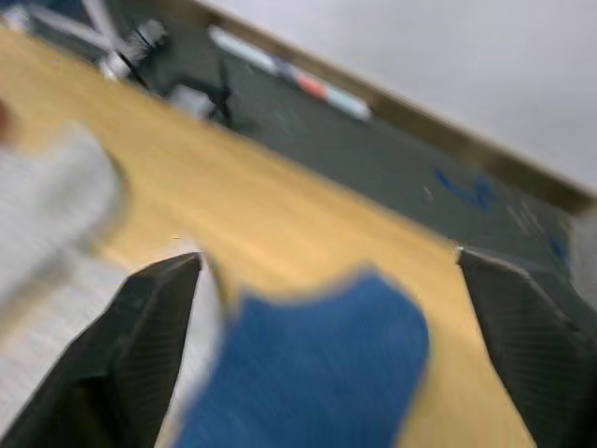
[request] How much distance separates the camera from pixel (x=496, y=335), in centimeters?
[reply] I'd estimate 8.5cm.
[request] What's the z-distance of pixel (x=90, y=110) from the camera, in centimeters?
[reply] Around 22.4cm.
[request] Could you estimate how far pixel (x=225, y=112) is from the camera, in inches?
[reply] Roughly 38.3in.
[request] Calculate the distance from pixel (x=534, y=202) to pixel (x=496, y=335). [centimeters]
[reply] Roughly 98.1cm in a straight line.
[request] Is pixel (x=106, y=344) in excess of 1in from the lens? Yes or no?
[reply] yes
